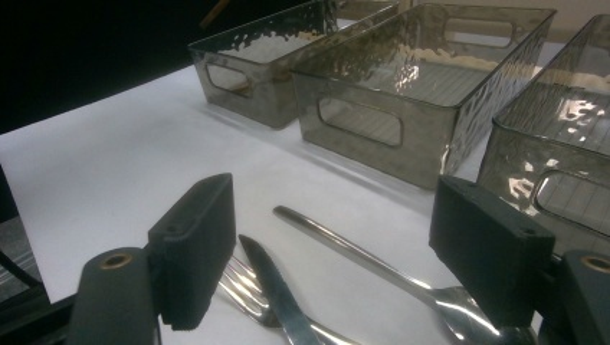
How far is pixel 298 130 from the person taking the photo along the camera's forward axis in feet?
1.14

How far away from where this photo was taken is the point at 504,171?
187mm

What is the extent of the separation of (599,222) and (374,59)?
0.28 m

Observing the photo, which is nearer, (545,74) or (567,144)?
(567,144)

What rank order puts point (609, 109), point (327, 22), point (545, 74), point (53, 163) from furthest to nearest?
point (327, 22) > point (53, 163) > point (609, 109) > point (545, 74)

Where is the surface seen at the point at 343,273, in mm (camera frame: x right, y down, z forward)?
(25, 66, 205)

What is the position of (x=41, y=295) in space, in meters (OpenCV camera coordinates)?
(-0.192, 0.090, 0.226)

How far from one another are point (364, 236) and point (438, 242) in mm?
131

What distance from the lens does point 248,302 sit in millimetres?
195

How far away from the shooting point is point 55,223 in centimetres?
27.5

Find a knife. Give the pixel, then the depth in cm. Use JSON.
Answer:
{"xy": [278, 288], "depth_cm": 18.9}

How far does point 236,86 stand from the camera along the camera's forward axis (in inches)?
14.15

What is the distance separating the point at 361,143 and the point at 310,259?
11.2 centimetres

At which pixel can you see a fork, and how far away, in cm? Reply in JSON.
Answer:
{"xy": [238, 281], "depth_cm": 20.8}

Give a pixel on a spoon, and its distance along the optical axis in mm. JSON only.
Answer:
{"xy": [360, 259], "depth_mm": 211}

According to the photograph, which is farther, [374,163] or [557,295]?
[374,163]

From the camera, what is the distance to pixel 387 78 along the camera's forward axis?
421 mm

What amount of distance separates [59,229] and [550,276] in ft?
1.10

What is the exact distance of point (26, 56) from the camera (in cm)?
56.1

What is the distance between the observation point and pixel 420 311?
7.08 inches
